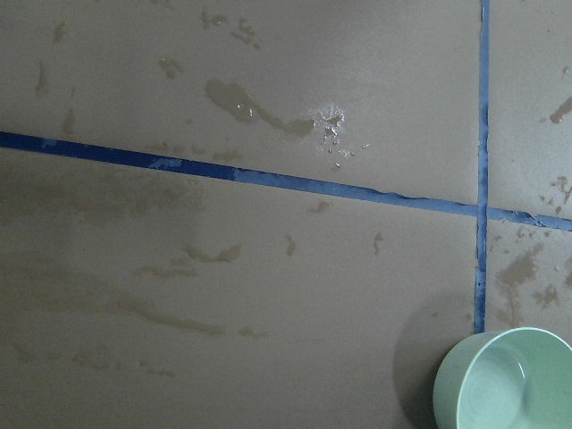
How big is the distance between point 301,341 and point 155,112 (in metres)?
0.19

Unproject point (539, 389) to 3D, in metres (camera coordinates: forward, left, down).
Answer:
(0.331, -0.203, 0.138)

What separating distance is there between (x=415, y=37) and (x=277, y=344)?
27.6 cm

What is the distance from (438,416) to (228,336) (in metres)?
0.17

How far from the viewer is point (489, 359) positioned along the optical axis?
331 mm

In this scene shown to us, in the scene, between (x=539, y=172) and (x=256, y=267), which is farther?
(x=539, y=172)

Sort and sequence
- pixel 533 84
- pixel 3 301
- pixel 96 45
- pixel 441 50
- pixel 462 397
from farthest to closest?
pixel 533 84, pixel 441 50, pixel 462 397, pixel 96 45, pixel 3 301

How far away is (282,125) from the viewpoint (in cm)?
31.3

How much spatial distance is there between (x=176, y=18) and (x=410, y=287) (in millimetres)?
267

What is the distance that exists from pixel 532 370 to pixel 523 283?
0.230 ft

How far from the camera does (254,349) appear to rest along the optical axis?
0.29 metres

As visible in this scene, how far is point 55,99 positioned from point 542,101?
406 millimetres

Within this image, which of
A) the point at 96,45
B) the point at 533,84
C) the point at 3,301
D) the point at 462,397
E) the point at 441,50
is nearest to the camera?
the point at 3,301

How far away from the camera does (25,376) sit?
0.25 m

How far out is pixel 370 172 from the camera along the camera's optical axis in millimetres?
328

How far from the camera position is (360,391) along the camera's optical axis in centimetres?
30.6

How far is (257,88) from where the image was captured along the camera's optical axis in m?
0.31

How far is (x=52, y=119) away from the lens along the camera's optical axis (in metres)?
0.27

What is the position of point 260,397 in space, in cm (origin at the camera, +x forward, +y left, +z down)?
(28.6, 1.8, 12.4)

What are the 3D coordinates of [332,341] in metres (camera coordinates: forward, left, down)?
(0.304, -0.033, 0.091)

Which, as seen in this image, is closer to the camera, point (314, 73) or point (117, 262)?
point (117, 262)

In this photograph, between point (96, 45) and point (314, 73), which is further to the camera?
point (314, 73)

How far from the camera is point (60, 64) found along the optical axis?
0.899ft
